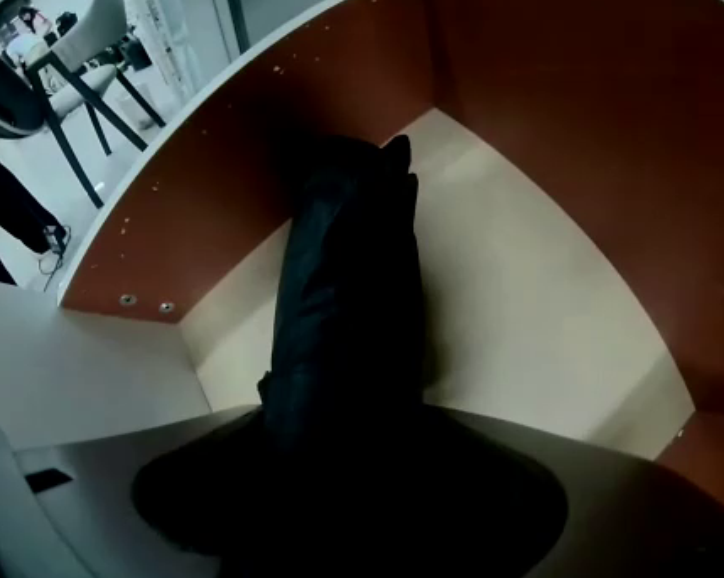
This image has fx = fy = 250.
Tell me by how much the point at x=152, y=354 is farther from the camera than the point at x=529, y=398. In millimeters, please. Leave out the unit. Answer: 30
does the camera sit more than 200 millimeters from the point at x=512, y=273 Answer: No
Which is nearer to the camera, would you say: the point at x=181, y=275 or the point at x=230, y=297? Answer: point at x=181, y=275
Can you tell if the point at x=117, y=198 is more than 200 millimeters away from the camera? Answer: No
